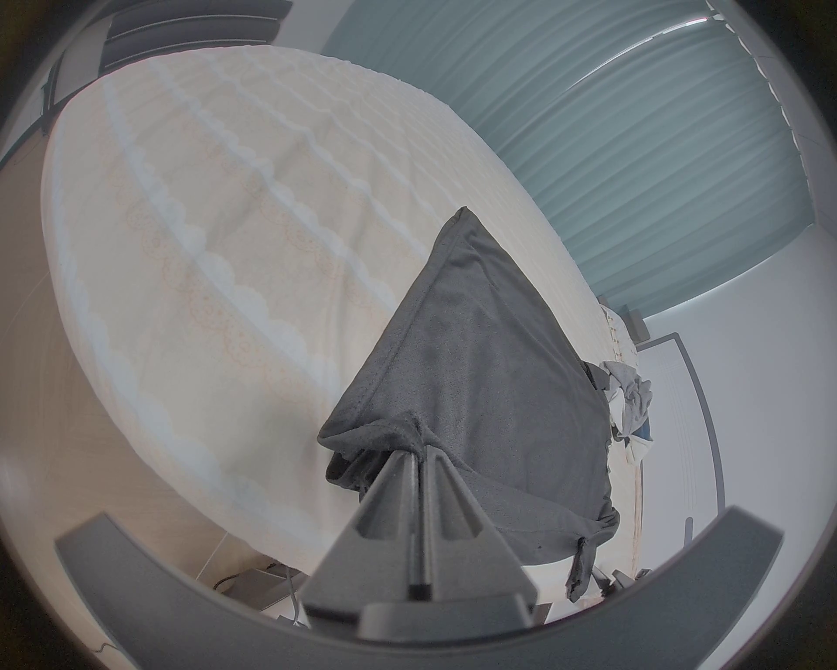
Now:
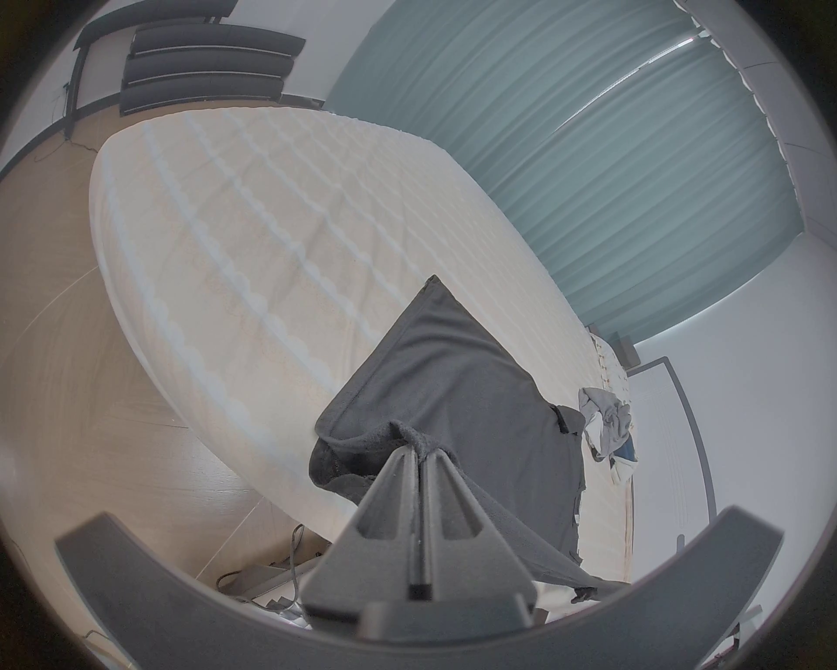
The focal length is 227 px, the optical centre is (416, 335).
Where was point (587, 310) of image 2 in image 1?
[597, 280]
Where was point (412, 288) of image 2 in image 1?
[425, 229]
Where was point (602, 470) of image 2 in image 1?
[619, 448]
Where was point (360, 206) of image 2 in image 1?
[354, 133]
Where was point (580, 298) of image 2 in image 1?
[590, 267]
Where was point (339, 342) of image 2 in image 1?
[321, 295]
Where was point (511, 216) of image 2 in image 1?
[519, 178]
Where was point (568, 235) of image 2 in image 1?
[579, 200]
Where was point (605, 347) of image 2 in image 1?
[616, 320]
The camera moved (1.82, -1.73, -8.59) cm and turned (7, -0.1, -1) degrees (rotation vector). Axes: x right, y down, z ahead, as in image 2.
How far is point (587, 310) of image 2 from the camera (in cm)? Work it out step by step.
Same point in image 1: (597, 280)
Lens distortion: too large to triangulate
Depth by eye ~ 150.8 cm
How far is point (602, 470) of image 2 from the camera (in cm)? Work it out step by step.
Same point in image 1: (619, 448)
Lens distortion: too large to triangulate
Depth by eye ~ 57.1 cm
